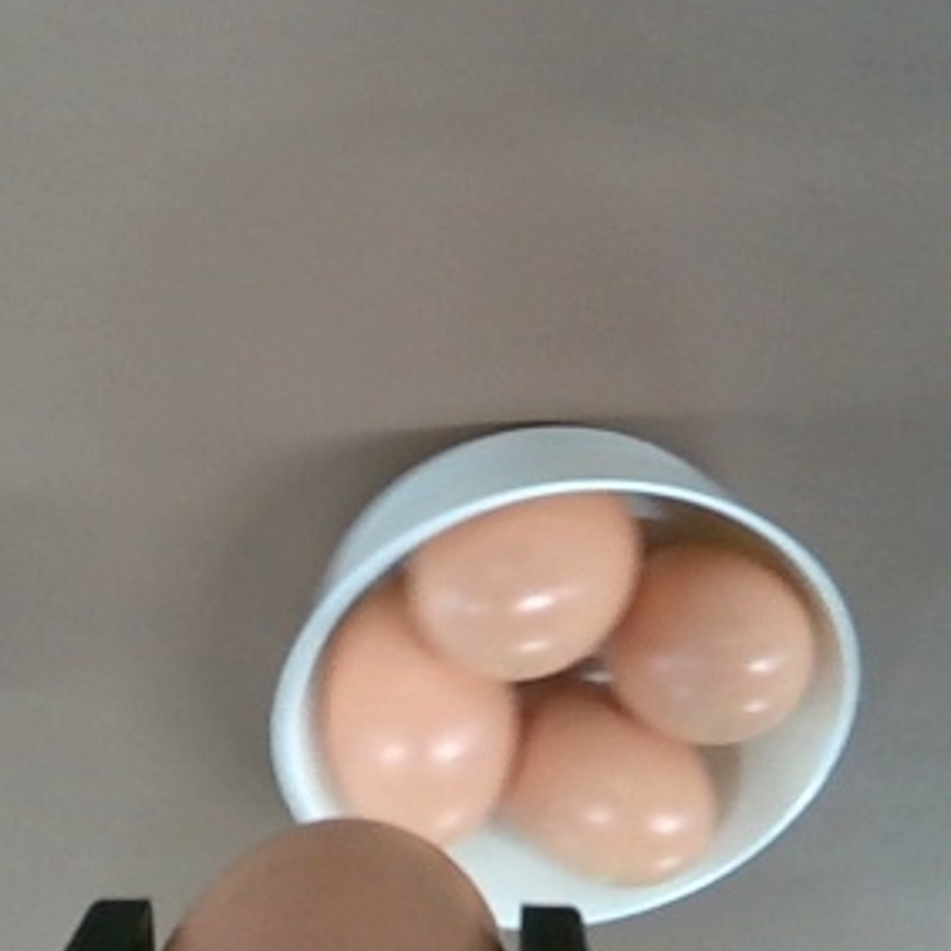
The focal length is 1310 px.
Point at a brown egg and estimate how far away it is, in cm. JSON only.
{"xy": [521, 588], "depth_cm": 24.5}
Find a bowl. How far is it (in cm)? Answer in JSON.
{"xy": [780, 767], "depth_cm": 28.2}
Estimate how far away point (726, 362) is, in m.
0.275
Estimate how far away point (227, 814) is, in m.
0.331
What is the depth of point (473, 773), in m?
0.265
